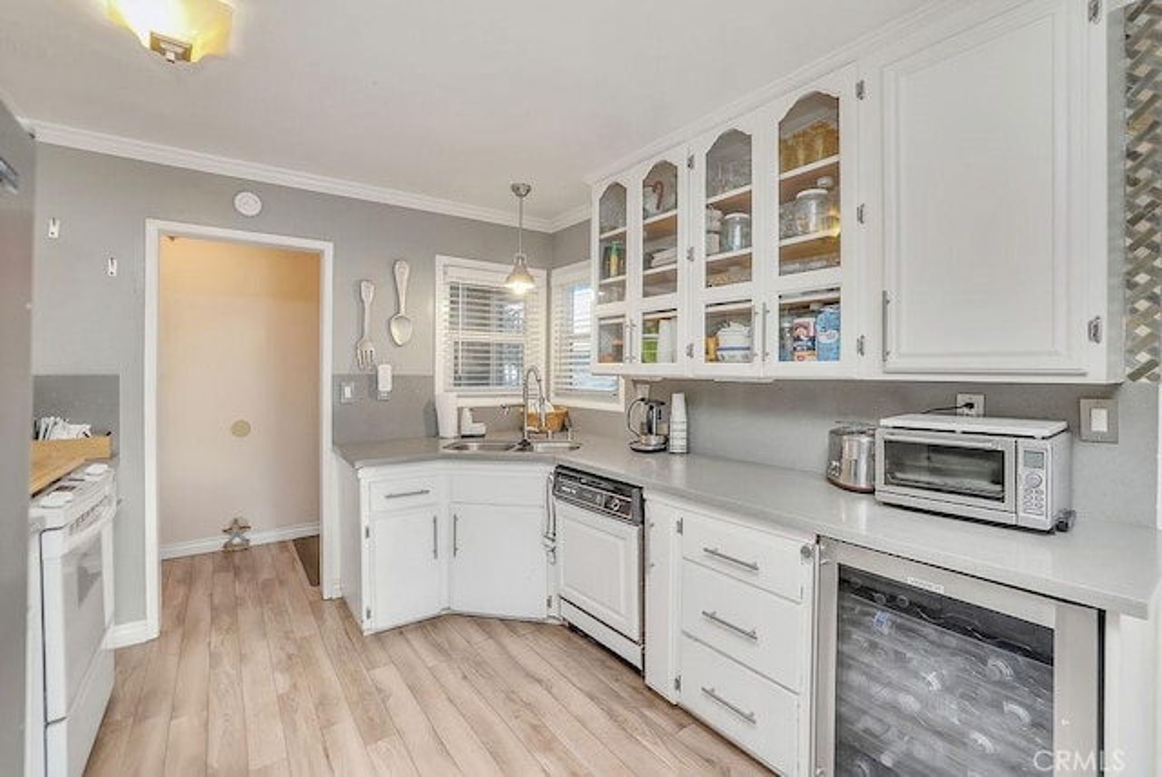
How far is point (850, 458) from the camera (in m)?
1.89
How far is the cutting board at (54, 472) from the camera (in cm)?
193.6
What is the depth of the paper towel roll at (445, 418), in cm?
332.0
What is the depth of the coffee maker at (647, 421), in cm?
283.8
